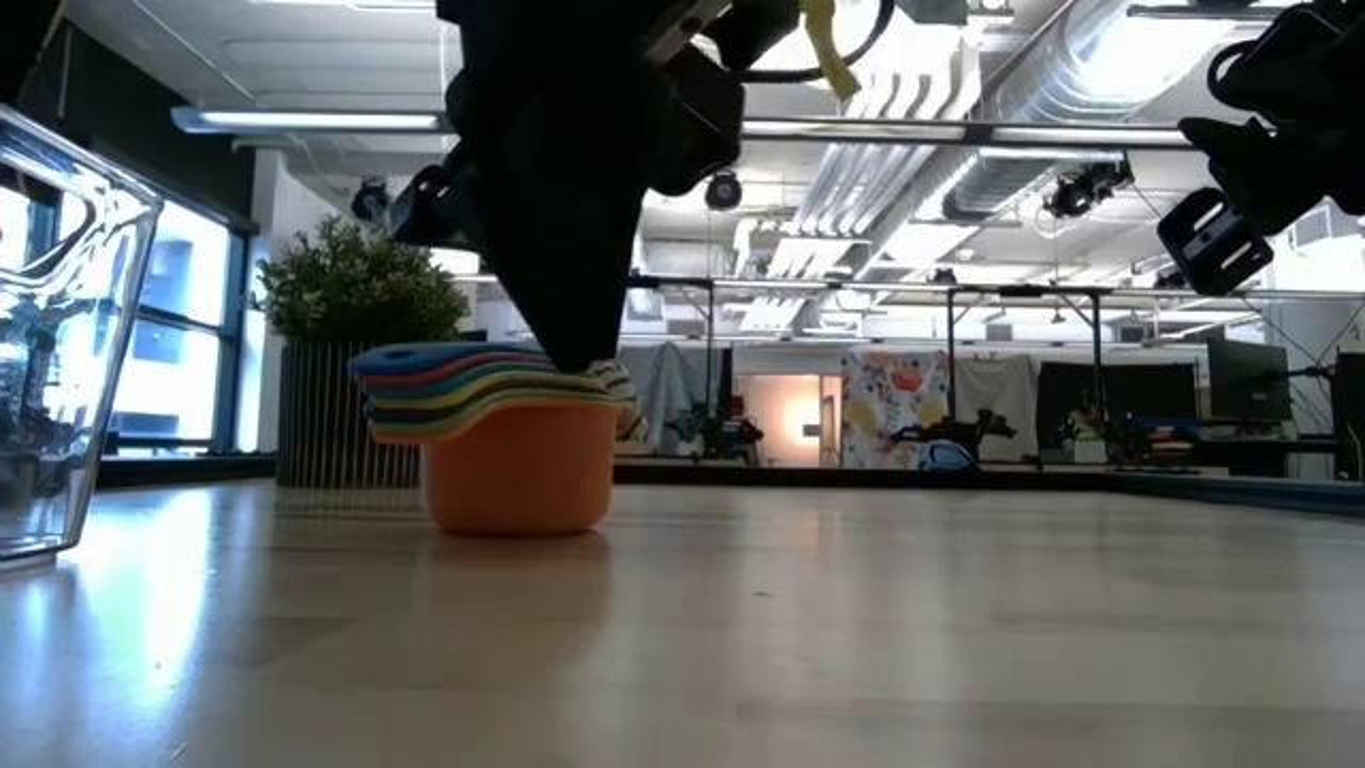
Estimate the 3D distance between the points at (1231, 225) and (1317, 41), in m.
0.092
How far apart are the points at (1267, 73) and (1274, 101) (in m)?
0.016
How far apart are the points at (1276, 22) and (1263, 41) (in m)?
0.010
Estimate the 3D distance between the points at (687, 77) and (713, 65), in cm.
4.7
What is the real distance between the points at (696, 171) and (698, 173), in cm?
0.1
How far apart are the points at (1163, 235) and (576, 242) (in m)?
0.367
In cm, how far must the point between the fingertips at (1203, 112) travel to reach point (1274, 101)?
2.4
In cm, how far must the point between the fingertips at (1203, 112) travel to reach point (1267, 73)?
2.6
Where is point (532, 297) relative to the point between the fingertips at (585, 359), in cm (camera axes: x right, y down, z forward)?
-1.8, -2.1, 0.1
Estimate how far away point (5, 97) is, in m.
0.370
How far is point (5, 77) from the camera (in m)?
0.366
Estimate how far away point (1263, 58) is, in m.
0.367
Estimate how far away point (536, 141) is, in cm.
20.4
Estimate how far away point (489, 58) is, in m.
0.219
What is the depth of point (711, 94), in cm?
26.8
